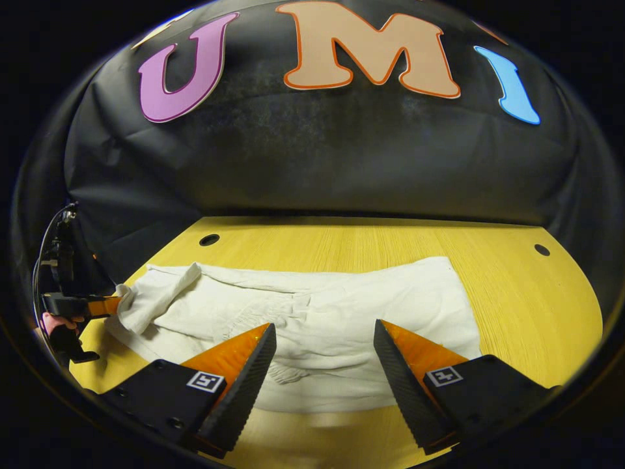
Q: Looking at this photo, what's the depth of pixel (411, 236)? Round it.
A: The camera is 16 inches from pixel (411, 236).
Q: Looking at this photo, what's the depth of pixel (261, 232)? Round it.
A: The camera is 18 inches from pixel (261, 232).
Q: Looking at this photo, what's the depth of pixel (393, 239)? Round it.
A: The camera is 16 inches from pixel (393, 239).
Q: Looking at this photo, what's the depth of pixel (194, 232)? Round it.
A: The camera is 19 inches from pixel (194, 232).
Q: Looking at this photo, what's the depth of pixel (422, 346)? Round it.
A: The camera is 4 inches from pixel (422, 346).
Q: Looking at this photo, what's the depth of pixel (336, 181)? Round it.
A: The camera is 15 inches from pixel (336, 181).
